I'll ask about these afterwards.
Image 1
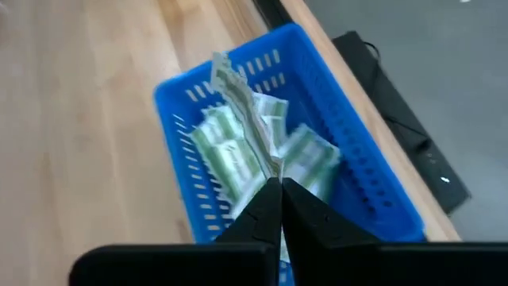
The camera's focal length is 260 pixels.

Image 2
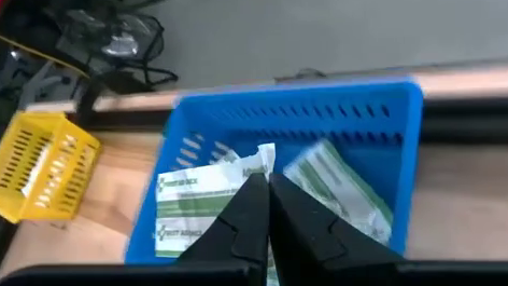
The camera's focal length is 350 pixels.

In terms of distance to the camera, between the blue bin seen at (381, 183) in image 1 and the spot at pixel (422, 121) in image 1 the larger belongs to the spot at pixel (422, 121) in image 1.
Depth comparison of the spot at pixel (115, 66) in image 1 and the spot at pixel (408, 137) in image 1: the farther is the spot at pixel (408, 137) in image 1.
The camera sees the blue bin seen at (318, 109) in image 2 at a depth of 18.2 centimeters.
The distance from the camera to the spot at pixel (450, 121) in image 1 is 101.7 centimeters.
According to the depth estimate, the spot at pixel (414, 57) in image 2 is 115.6 centimeters from the camera.
